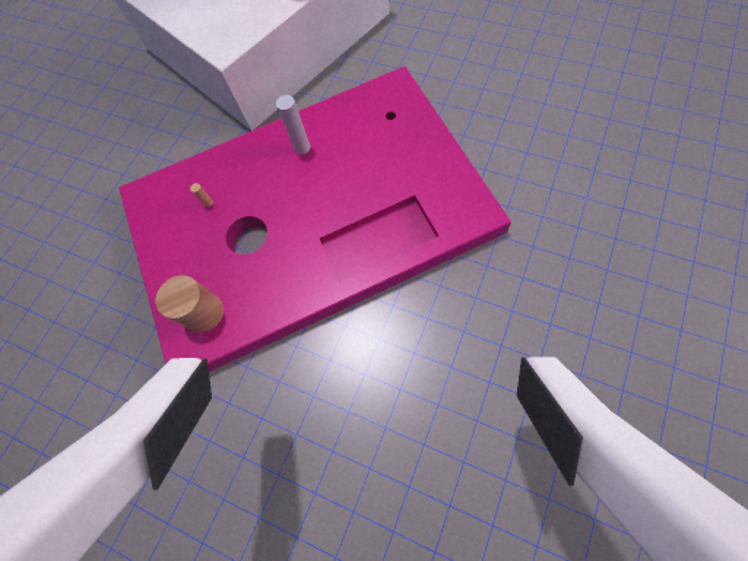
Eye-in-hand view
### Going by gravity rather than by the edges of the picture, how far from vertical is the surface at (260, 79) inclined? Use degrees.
approx. 0 deg

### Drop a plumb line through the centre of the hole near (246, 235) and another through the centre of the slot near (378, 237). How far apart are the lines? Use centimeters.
approx. 6.0 cm

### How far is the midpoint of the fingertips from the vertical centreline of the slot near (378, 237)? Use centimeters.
approx. 6.8 cm

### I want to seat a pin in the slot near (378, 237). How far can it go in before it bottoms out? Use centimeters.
approx. 0.5 cm

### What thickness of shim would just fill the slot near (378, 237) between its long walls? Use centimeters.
approx. 2.3 cm

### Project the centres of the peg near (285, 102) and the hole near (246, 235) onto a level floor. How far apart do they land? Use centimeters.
approx. 5.2 cm

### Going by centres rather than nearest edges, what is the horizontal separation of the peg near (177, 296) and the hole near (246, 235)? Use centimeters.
approx. 3.9 cm

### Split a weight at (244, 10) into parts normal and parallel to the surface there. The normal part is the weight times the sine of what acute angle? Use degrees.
approx. 90 deg

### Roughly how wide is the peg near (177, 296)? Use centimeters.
approx. 1.7 cm

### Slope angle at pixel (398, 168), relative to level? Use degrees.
approx. 0 deg

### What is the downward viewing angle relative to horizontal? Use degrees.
approx. 68 deg

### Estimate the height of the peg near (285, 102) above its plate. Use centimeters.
approx. 3.0 cm

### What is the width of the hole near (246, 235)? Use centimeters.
approx. 1.9 cm

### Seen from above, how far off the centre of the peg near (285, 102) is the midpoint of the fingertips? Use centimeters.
approx. 12.4 cm

